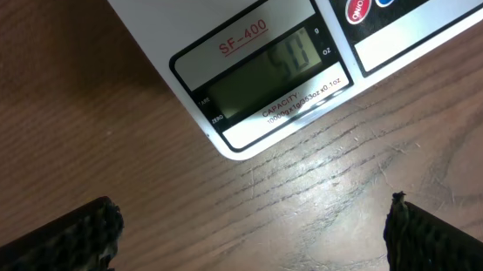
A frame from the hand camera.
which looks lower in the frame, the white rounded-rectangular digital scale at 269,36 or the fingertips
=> In the frame, the fingertips appear lower than the white rounded-rectangular digital scale at 269,36.
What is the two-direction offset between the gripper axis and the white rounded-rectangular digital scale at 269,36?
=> To line the gripper up with the white rounded-rectangular digital scale at 269,36 in its own frame, it should move 1 cm right and 5 cm up.
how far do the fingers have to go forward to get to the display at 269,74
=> Along the gripper's pointing direction, the display at 269,74 lies ahead of the fingertips by 6 cm.
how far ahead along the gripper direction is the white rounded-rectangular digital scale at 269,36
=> Along where the gripper points, the separation between its tips and the white rounded-rectangular digital scale at 269,36 is 6 cm.
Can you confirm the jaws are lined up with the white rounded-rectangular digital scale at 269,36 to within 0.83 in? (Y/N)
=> N.
